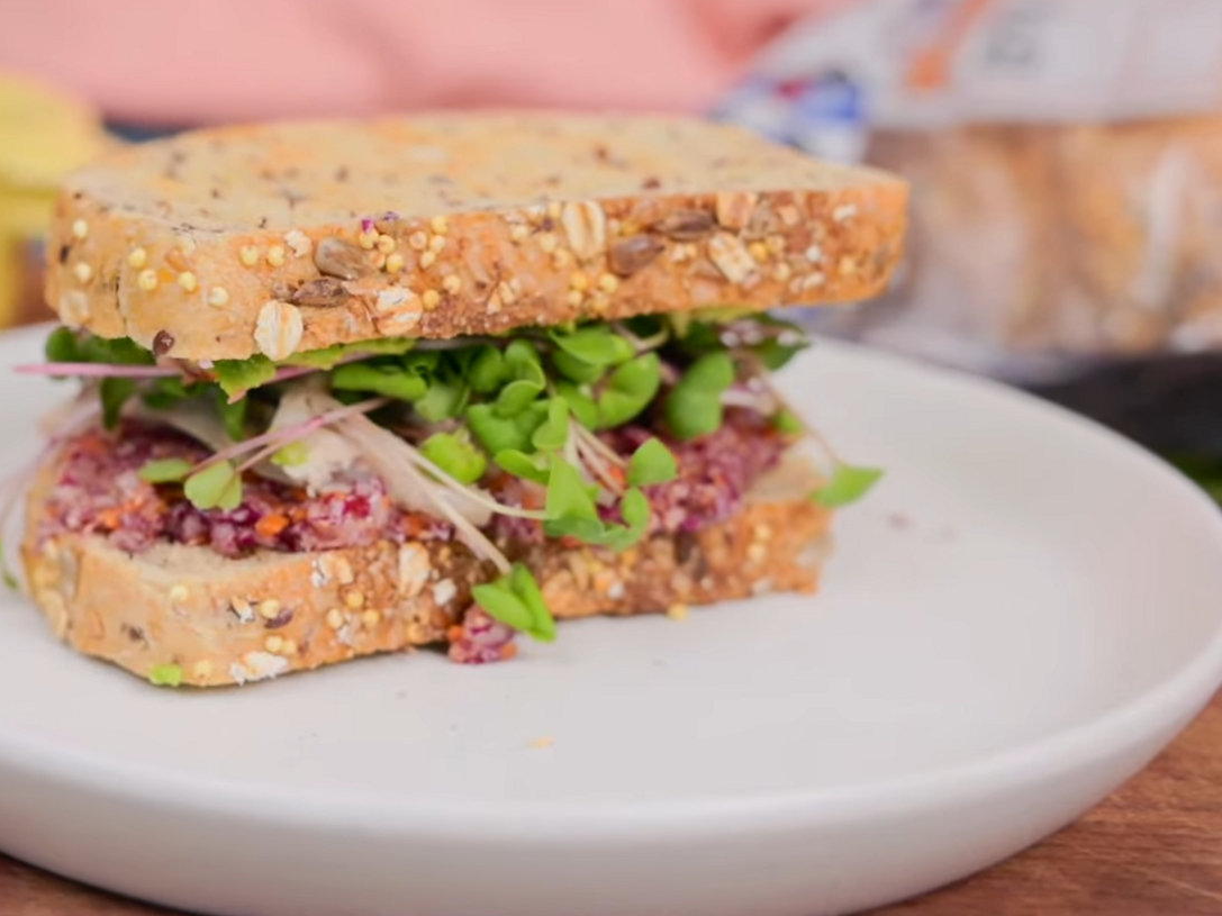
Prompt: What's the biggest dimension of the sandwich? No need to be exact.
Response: 121 mm

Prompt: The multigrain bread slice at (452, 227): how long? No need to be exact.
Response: 121 mm

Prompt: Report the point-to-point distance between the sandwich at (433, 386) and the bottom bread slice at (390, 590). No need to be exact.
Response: 29 mm

